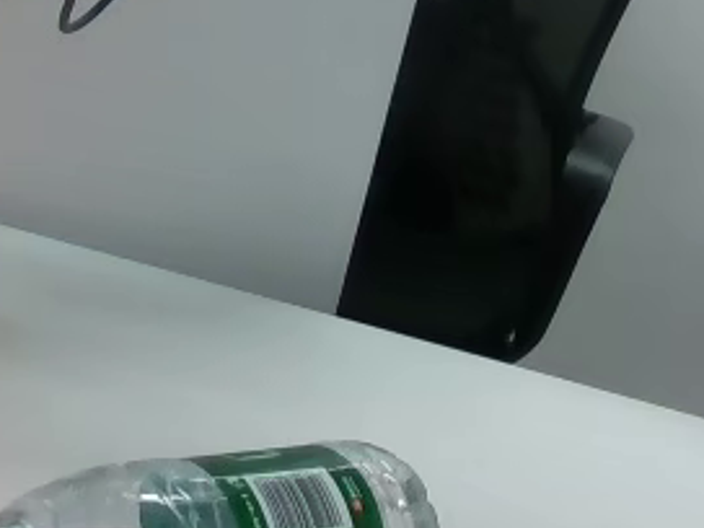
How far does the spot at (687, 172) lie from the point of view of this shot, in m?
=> Around 2.420 metres
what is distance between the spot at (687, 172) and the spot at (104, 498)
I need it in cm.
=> Around 208.4 centimetres
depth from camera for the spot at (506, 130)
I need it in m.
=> Around 2.059 metres
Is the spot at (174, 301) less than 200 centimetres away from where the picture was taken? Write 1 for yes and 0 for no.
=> 1
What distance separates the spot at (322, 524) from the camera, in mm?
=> Around 453 millimetres
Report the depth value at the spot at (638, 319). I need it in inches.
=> Around 98.2 inches
